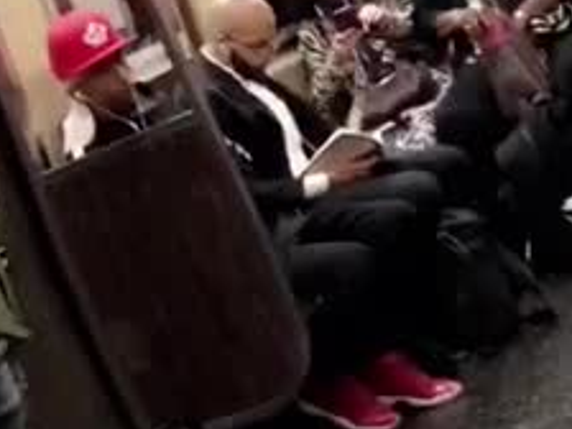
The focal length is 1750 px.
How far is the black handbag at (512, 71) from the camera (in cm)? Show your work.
Endpoints: (491, 9), (530, 115)
Physical span ≈ 40.2 cm
Apparent span = sqrt((530 - 491)^2 + (115 - 9)^2) = 113 px
Distance = focal length * physical span / apparent span = 1750 * 40.2 / 113 = 622.6 cm
